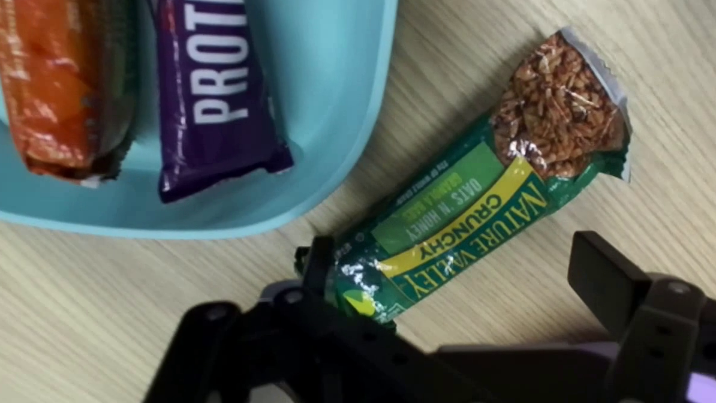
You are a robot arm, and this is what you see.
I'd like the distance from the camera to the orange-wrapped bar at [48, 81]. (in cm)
12.6
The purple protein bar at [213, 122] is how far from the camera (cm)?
13.8
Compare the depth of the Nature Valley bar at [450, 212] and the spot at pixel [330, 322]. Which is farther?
Nature Valley bar at [450, 212]
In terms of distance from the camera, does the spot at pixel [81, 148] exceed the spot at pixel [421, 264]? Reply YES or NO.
NO
